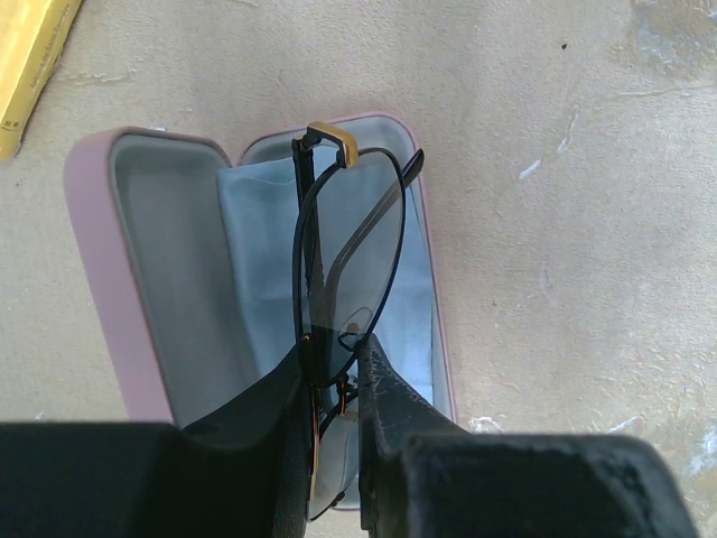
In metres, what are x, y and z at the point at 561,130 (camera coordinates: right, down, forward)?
(0.073, -0.052, 0.159)

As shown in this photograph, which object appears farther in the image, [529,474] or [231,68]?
[231,68]

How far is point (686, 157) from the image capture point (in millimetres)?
156

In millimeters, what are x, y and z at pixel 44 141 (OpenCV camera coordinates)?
(-140, -57, 188)

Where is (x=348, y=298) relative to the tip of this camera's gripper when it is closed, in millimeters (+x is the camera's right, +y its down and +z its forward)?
(3, -16, 4)

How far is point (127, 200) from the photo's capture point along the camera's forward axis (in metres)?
0.107

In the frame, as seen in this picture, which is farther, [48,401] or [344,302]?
[48,401]

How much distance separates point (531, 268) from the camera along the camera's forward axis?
0.172 metres

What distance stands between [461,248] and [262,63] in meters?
0.106

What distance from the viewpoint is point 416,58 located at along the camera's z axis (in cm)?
16.0

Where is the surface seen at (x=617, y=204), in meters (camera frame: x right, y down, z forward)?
(0.095, -0.026, 0.162)

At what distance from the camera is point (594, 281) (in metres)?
0.169

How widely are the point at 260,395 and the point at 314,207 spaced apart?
0.061 m

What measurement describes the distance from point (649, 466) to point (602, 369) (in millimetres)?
166

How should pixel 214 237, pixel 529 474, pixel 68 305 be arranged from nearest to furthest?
pixel 529 474, pixel 214 237, pixel 68 305

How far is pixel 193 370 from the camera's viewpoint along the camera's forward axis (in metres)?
0.125

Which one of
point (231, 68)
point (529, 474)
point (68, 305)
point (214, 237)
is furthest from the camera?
point (68, 305)

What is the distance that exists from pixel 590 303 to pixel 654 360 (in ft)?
0.116

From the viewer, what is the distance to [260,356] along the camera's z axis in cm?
17.5

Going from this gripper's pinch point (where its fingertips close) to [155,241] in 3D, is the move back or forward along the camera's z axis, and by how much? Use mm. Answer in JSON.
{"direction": "back", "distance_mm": 31}

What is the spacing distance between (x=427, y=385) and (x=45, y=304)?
184mm

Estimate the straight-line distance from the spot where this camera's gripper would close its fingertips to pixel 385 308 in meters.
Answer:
0.034

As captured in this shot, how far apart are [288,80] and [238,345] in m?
0.103

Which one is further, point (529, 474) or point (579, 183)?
point (579, 183)

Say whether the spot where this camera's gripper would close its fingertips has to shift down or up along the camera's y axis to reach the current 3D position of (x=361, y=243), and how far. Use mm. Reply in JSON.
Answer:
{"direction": "up", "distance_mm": 34}

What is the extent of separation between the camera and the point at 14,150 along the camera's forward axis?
0.615 feet

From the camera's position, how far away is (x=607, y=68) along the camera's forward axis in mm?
153
